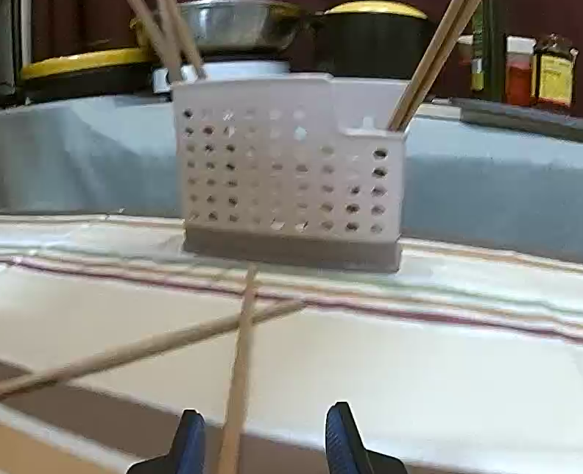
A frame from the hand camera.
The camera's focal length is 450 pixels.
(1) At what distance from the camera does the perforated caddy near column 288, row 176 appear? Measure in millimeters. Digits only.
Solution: 337
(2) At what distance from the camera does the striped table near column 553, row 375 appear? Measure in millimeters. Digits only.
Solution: 206
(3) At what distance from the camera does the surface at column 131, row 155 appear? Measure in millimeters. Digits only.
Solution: 648
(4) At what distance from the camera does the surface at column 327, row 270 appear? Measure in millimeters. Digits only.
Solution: 344
